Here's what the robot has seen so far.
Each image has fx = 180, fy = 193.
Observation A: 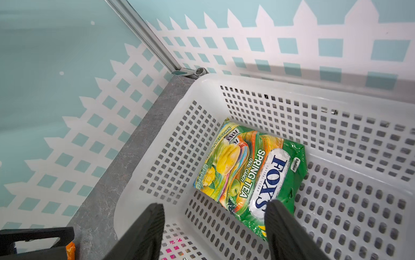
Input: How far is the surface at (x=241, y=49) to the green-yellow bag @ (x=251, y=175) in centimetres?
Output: About 23.4 centimetres.
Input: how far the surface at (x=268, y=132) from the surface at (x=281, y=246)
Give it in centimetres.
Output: Straight line: 24.9 centimetres.
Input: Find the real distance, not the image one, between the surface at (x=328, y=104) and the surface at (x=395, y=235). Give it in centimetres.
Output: 15.2 centimetres
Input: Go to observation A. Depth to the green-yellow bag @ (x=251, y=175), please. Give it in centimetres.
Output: Looks like 28.0 centimetres.
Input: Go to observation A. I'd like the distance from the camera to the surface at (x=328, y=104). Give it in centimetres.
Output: Looks like 20.0 centimetres.
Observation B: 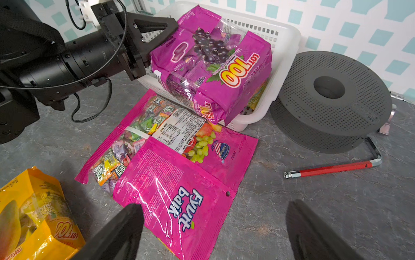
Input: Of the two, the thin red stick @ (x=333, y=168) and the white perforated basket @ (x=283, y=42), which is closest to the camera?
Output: Should be the thin red stick.
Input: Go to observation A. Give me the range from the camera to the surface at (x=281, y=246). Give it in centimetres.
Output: 8.7 centimetres.
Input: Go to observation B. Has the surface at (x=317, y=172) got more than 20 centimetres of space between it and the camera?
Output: Yes.
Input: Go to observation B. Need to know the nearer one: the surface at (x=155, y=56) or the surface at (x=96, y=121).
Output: The surface at (x=155, y=56) is in front.
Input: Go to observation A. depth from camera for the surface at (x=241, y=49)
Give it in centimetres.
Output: 35.7 centimetres or so.
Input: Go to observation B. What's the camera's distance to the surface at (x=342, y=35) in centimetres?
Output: I'd estimate 39.4 centimetres.
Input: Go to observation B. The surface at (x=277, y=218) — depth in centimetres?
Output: Close to 29.7 centimetres.
